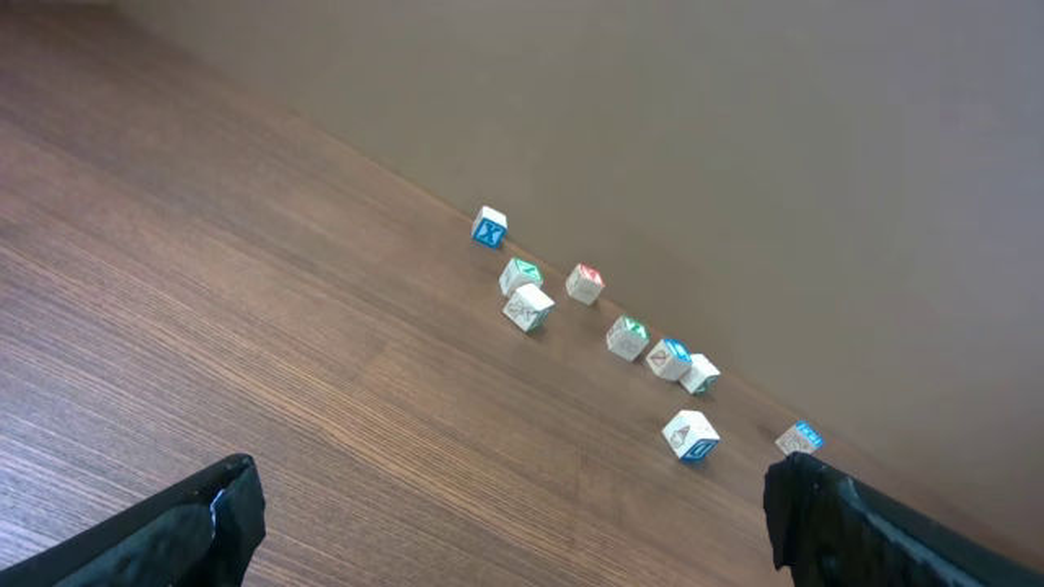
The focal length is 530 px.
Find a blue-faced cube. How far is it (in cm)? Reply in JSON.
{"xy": [690, 434], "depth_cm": 44.6}
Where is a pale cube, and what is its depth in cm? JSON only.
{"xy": [527, 308], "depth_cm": 47.6}
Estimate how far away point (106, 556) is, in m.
0.061
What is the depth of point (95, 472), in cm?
21.8
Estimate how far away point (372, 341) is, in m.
0.371
